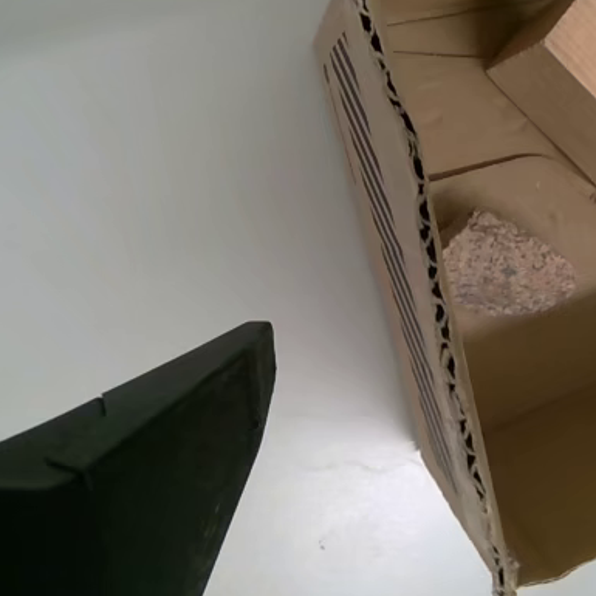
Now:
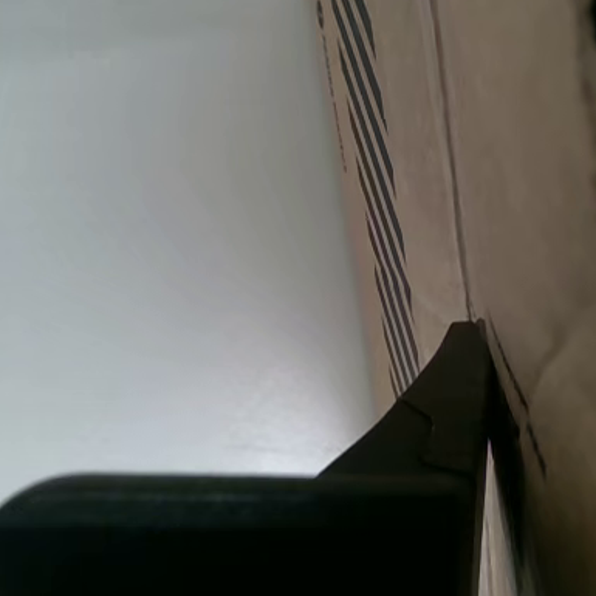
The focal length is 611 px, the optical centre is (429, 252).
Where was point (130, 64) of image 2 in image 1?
[197, 125]
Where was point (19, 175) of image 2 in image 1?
[126, 210]
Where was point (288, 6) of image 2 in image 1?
[304, 72]
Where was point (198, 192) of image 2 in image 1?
[251, 212]
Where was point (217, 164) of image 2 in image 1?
[262, 191]
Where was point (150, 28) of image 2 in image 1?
[209, 98]
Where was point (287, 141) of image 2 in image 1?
[312, 169]
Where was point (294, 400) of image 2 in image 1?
[335, 369]
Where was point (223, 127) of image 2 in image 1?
[265, 163]
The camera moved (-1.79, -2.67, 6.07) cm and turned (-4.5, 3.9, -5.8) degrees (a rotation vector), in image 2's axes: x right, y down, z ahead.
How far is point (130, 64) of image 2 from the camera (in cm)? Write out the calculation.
Match in image 1: (197, 125)
Lens distortion: small
With the camera's turn undone = (197, 125) rotated by (4.5, -3.9, 5.8) degrees = (160, 43)
Parallax in x = 160 − 130 = 30 px
Pixels from centre = 160 − 429 = -269 px
Depth = (focal length × move right − pixels from centre × move ahead) / parallax = (611 × (-1.79) − (-269) × 6.07) / 30 = (-1093.69 − (-1632.83)) / 30 = 539.14 / 30 = 18.0 cm
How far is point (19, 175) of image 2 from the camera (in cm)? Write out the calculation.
Match in image 1: (126, 210)
Lens distortion: small
With the camera's turn undone = (126, 210) rotated by (4.5, -3.9, 5.8) degrees = (77, 125)
Parallax in x = 77 − 19 = 58 px
Pixels from centre = 77 − 429 = -352 px
Depth = (focal length × move right − pixels from centre × move ahead) / parallax = (611 × (-1.79) − (-352) × 6.07) / 58 = (-1093.69 − (-2136.64)) / 58 = 1042.95 / 58 = 18.0 cm
